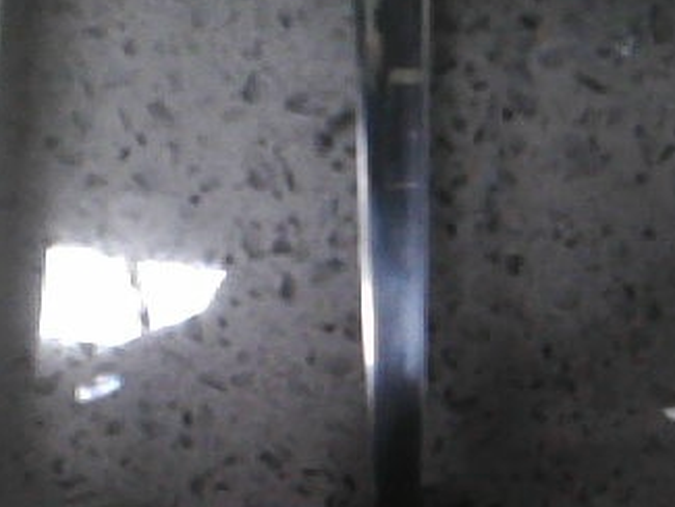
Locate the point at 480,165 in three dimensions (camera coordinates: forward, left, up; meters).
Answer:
(0.116, -0.016, 0.010)

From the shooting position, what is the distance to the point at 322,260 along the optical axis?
4.63 inches

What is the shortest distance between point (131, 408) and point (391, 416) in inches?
1.19

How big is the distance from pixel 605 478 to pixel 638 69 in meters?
0.049

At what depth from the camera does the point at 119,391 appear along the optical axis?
4.69 inches

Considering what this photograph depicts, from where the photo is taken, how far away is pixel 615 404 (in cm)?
12.1

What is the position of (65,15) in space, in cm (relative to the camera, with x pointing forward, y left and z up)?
(11.2, 2.9, 2.5)

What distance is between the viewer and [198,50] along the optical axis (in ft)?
0.372

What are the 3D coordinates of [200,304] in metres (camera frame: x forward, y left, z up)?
(0.118, 0.016, -0.006)

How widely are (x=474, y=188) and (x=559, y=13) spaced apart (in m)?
0.021

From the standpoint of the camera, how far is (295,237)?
117 millimetres

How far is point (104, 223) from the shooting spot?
116mm

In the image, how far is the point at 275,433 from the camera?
4.76 inches

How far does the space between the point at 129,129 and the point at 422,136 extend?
3.2cm

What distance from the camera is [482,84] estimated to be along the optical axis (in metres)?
0.115

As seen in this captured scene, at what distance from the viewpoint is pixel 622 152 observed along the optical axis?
0.116 metres

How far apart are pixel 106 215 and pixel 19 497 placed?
0.035 metres
